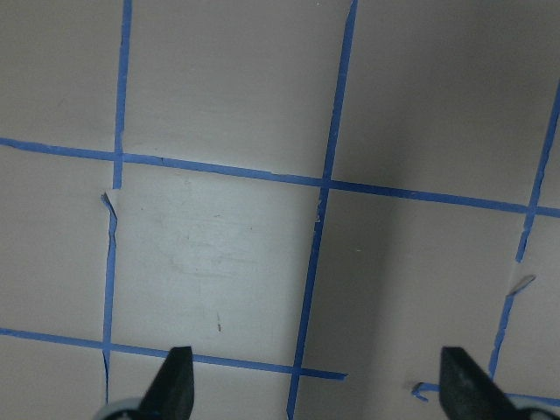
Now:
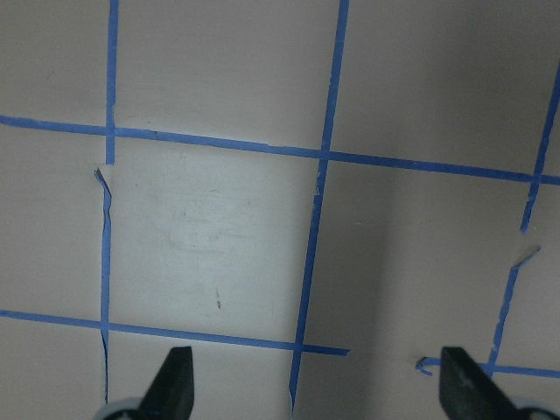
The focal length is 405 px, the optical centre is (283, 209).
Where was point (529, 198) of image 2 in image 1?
[525, 228]
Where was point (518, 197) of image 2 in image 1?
[514, 227]
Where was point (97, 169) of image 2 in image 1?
[104, 193]
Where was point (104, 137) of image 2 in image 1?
[112, 163]
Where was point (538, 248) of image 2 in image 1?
[533, 277]
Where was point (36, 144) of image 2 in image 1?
[45, 168]
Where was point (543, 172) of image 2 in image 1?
[539, 204]
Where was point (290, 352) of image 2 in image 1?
[289, 375]
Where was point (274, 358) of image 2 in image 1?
[272, 381]
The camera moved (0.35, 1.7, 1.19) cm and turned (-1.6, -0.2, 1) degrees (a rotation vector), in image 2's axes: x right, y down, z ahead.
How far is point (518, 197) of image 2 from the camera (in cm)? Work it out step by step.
In image 1: (514, 227)
Lens distortion: small
Without the rotation = (514, 227) rotated by (1.6, 0.2, -1) degrees = (516, 212)
Parallax in y = 212 - 197 = 15 px
Pixels from centre = 212 - 209 = 3 px
Depth = (focal length * move down - pixels from centre * move ahead) / parallax = (405 * 1.7 - 3 * 1.19) / 15 = (688.5 - 3.57) / 15 = 684.93 / 15 = 45.7 cm
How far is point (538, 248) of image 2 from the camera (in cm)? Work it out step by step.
In image 1: (533, 277)
Lens distortion: small
Without the rotation = (533, 277) rotated by (1.6, 0.2, -1) degrees = (535, 261)
Parallax in y = 261 - 248 = 13 px
Pixels from centre = 261 - 209 = 52 px
Depth = (focal length * move down - pixels from centre * move ahead) / parallax = (405 * 1.7 - 52 * 1.19) / 13 = (688.5 - 61.88) / 13 = 626.62 / 13 = 48.2 cm
